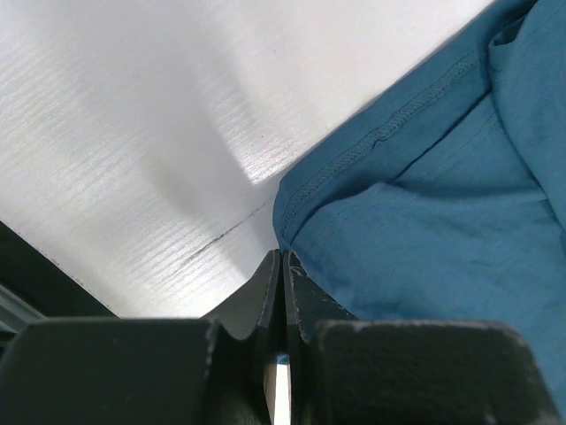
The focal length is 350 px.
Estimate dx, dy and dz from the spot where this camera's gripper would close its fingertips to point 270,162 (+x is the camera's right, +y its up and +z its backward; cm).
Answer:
(-0.3, 4.6, -2.0)

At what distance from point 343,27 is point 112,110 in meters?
0.107

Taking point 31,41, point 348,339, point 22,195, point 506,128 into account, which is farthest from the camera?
point 506,128

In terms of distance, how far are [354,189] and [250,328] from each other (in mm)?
127

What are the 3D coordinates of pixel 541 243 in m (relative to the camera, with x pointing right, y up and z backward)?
(0.177, -0.014, -0.227)

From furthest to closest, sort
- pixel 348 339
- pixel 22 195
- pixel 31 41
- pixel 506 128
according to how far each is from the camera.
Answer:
pixel 506 128 → pixel 22 195 → pixel 31 41 → pixel 348 339

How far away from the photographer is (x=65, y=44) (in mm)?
133

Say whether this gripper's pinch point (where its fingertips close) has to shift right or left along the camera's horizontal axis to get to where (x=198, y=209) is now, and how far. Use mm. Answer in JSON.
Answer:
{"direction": "left", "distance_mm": 39}

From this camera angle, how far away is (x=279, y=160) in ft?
0.558

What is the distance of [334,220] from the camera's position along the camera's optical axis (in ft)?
0.607

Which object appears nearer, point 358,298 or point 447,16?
point 447,16

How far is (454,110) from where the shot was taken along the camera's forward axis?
0.179m

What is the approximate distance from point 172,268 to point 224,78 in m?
0.098

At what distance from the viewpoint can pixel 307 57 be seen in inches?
6.06

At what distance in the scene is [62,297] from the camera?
0.176 metres

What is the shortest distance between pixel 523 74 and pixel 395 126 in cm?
7.2

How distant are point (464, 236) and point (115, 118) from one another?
202 mm

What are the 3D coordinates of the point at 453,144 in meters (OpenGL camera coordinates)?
(0.094, 0.042, -0.184)

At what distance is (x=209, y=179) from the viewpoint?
166 millimetres

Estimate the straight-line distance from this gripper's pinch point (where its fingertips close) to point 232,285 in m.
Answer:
0.053

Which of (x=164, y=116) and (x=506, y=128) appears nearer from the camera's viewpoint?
(x=164, y=116)

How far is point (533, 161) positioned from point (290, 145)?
0.146 meters

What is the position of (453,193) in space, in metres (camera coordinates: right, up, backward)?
(0.100, 0.016, -0.196)

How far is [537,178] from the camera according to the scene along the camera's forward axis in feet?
0.662

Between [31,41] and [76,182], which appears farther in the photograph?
[76,182]

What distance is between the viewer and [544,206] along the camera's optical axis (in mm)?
216

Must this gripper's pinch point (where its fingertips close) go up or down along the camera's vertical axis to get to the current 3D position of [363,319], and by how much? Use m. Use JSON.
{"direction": "down", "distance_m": 0.045}
